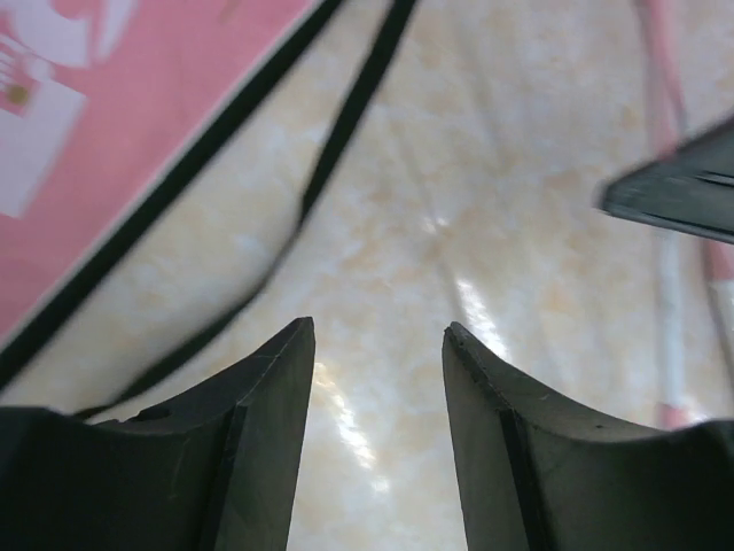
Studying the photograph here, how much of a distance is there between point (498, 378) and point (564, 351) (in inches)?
10.81

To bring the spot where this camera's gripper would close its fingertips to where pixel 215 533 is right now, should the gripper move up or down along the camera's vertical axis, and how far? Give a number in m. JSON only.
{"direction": "down", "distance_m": 0.022}

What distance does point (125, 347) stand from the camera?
0.276 m

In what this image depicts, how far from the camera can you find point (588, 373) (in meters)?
0.345

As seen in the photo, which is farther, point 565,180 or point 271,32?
point 565,180

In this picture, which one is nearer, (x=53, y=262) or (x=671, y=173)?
(x=671, y=173)

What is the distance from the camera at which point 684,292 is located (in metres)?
0.364

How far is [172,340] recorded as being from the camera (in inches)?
11.10

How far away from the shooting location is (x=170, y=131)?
0.891ft

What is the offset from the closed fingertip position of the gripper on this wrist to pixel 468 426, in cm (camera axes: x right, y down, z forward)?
(2.1, 1.6, -4.4)

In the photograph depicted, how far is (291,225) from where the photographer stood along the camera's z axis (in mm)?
299

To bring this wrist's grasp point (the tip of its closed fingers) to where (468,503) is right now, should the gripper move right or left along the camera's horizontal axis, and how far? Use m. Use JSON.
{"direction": "right", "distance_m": 0.022}

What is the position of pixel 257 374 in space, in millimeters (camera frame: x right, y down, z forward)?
(-25, 21, 97)

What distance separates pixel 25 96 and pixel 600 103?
39.5cm

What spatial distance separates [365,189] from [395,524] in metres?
0.233

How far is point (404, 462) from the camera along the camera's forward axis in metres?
0.313

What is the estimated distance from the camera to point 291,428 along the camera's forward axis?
116 millimetres

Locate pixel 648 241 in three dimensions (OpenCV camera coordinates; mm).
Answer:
(222, -28, 357)

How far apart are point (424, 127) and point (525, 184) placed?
8.7 centimetres

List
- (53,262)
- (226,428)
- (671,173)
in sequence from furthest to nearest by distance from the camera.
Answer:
(53,262) > (671,173) > (226,428)

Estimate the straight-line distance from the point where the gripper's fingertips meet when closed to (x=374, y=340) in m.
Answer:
0.162

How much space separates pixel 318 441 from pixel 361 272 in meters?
0.117

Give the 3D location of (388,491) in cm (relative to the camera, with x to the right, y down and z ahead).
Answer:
(1.1, 15.0, 31.0)

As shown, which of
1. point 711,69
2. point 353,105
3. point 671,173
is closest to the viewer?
point 671,173

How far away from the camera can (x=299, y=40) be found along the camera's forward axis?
294 mm

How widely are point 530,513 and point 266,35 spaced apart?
30.2 cm
